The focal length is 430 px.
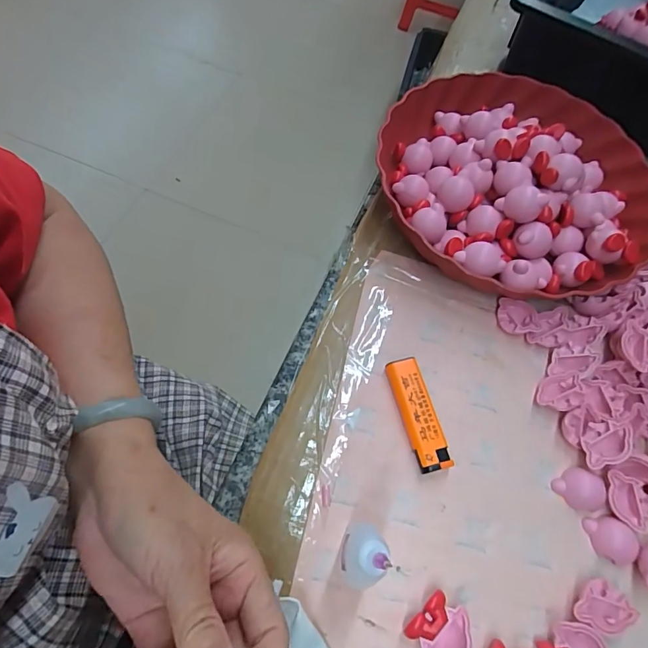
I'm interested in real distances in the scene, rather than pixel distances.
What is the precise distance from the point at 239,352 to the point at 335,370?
4.400 feet

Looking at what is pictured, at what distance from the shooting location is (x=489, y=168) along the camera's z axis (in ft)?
1.185

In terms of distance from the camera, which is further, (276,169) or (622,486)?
(276,169)

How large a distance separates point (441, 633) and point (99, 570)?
0.633ft

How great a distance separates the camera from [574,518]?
11.82 inches

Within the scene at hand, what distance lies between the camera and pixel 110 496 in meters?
0.223

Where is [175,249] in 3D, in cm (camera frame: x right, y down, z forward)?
(-52.3, -26.6, 152.2)

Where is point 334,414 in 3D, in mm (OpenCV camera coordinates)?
(7, 65, 314)

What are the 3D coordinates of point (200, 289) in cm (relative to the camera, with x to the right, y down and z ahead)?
(-45.1, -12.8, 157.4)

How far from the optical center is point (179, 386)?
0.418 m

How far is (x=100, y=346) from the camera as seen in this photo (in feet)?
0.892

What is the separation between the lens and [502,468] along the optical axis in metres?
0.308

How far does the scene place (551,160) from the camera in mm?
350

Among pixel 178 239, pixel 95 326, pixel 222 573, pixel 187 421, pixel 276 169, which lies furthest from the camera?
pixel 276 169

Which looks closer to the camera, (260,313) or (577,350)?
(577,350)

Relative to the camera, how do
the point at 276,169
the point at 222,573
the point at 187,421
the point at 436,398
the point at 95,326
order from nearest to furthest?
the point at 222,573
the point at 95,326
the point at 436,398
the point at 187,421
the point at 276,169

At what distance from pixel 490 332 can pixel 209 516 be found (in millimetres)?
251

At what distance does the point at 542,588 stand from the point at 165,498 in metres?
0.240

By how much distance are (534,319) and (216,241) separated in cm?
129.1

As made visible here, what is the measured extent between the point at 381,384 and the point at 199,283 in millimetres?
1346

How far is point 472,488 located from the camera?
0.986ft

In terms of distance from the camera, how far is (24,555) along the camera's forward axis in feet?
0.632

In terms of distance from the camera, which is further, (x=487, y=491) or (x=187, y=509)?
(x=487, y=491)
